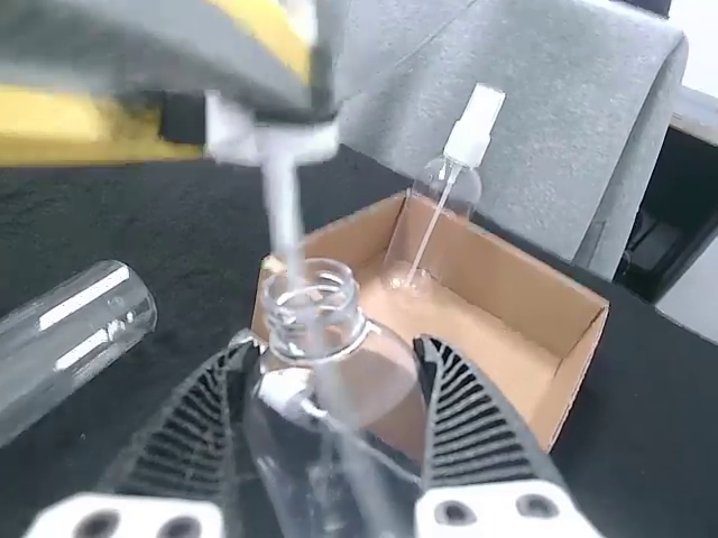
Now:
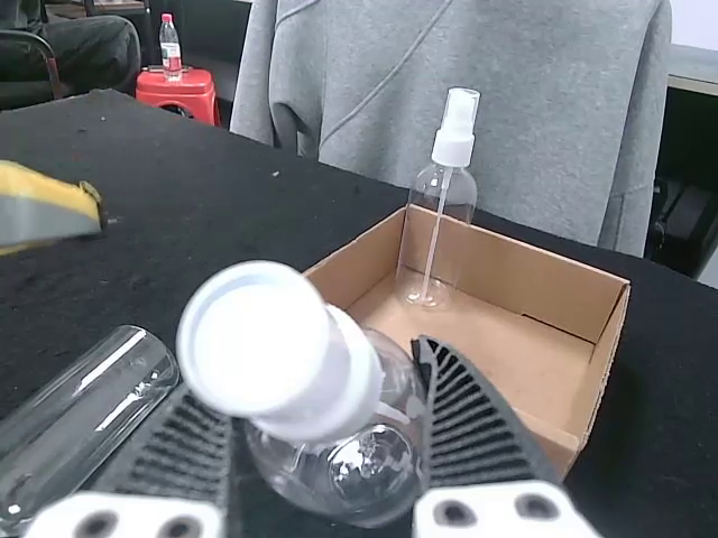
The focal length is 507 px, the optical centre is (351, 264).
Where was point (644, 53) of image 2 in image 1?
[654, 88]
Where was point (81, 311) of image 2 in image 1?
[58, 238]
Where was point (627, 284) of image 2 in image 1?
[606, 307]
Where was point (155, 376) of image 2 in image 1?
[130, 316]
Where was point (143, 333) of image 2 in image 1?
[126, 272]
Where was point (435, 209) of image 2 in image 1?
[437, 202]
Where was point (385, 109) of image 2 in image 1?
[393, 91]
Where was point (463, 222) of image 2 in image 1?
[462, 220]
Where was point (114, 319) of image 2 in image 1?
[94, 253]
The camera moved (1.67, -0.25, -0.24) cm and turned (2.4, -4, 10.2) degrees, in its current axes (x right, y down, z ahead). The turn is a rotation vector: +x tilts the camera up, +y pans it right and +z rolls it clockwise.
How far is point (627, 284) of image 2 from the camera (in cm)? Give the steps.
Match in image 1: (606, 307)
Lens distortion: small
Corrected for the turn = (606, 307) rotated by (-2.4, 4, -10.2) degrees = (658, 279)
Parallax in x = 658 - 627 = 31 px
Pixels from centre = 658 - 351 = 307 px
Depth = (focal length * move right - pixels from centre * move ahead) / parallax = (507 * 1.67 - 307 * (-0.24)) / 31 = (846.69 - (-73.68)) / 31 = 920.37 / 31 = 29.7 cm
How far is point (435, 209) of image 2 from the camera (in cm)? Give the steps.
Match in image 1: (437, 202)
Lens distortion: small
Corrected for the turn = (437, 202) rotated by (-2.4, 4, -10.2) degrees = (463, 205)
Parallax in x = 463 - 435 = 28 px
Pixels from centre = 463 - 351 = 112 px
Depth = (focal length * move right - pixels from centre * move ahead) / parallax = (507 * 1.67 - 112 * (-0.24)) / 28 = (846.69 - (-26.88)) / 28 = 873.57 / 28 = 31.2 cm
